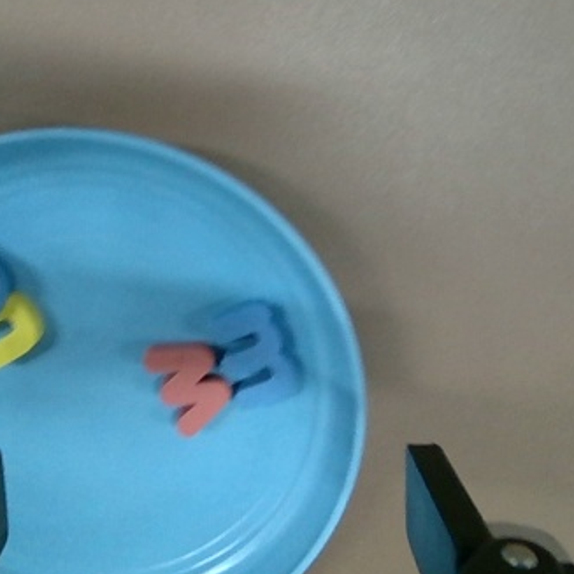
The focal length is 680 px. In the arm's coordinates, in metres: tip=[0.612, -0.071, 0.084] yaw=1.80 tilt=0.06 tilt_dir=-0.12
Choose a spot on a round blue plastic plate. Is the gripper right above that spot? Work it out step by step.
Round blue plastic plate: pixel (139, 522)
Where the gripper would land: (223, 337)
Gap right in the picture ≈ -0.034 m
Gap up in the picture ≈ -0.075 m
Picture right, in the arm's axes = (cos(yaw), sin(yaw)) = (cos(1.80), sin(1.80)) = (-0.227, 0.974)
Picture up, in the arm's axes = (-sin(yaw), cos(yaw)) = (-0.974, -0.227)
Move = gap right × picture right + gap up × picture up = -0.034 × (-0.227, 0.974) + (-0.075) × (-0.974, -0.227) = (0.081, -0.016) m
Goal = tip + move = (0.612, -0.071) + (0.081, -0.016) = (0.693, -0.087) m
Length of the move = √(0.081² + (-0.016)²) = 0.083 m
Lined up (within 0.02 m)? 0.083 ≥ 0.02, so no
